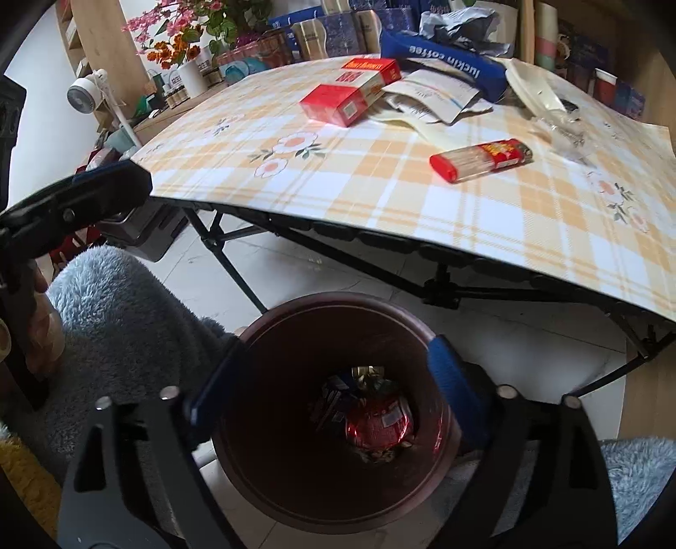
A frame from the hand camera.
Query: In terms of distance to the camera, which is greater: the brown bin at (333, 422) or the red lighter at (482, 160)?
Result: The brown bin.
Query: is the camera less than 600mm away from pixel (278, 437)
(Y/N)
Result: Y.
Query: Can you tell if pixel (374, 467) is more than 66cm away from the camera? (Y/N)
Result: N.
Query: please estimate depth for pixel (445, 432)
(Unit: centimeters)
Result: About 19.0cm.
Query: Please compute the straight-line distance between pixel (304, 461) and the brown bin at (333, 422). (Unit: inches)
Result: About 3.3in.
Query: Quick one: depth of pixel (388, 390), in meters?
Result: About 0.374m.
